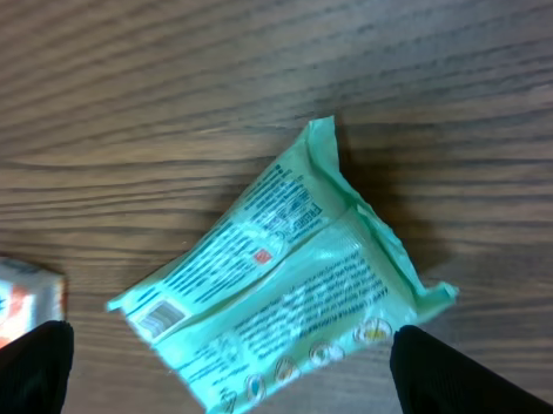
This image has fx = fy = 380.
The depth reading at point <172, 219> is one hundred sixty-eight millimetres.
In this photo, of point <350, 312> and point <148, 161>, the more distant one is point <148, 161>.
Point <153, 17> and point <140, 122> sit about forty-three millimetres from each other.
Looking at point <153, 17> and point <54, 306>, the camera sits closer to point <153, 17>.
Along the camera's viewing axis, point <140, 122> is one hundred sixty millimetres out.
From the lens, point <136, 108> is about one hundred fifty-nine millimetres away.
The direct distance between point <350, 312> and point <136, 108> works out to one hundred nineteen millimetres.
